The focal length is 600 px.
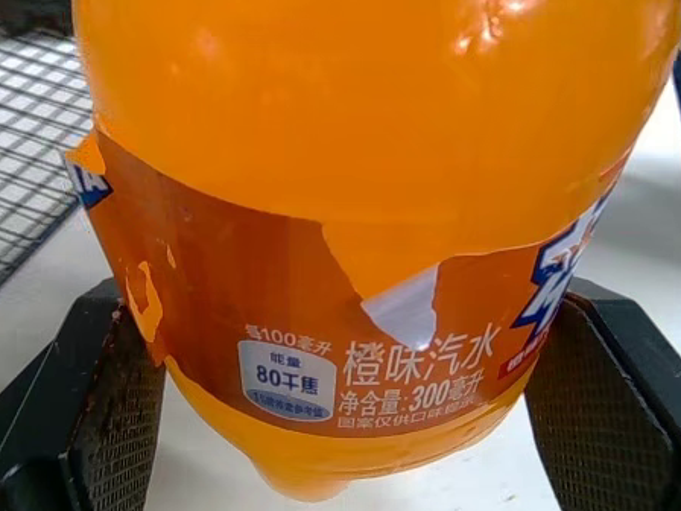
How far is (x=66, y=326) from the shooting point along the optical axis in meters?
0.072

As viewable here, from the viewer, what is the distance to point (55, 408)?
0.061m

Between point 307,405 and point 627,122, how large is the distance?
0.144 ft

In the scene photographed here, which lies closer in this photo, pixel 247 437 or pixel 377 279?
pixel 377 279

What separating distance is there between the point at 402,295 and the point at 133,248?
0.029 metres

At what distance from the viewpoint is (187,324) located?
0.065 m

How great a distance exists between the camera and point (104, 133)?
5.9cm

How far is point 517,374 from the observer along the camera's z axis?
0.076 meters

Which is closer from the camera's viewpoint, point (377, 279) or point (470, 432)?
point (377, 279)

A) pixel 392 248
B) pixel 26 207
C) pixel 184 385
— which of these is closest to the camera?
pixel 392 248

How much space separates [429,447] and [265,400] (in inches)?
0.87

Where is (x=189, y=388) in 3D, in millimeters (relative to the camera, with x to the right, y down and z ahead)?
(-19, 17, 75)

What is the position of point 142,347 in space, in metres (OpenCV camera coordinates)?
(-0.026, 0.012, 0.078)

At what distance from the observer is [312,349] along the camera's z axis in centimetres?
6.2

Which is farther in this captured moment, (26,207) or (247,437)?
(26,207)

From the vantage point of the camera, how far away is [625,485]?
0.229ft

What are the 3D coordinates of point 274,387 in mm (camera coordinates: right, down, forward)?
(-7, 15, 67)

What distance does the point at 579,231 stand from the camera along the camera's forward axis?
63 mm

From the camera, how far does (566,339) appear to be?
8.2 centimetres

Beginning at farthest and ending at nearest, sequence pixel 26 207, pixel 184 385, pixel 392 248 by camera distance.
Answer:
pixel 26 207
pixel 184 385
pixel 392 248

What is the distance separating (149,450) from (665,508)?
6.2 centimetres

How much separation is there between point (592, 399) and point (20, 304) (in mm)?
166

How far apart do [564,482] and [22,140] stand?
232 mm
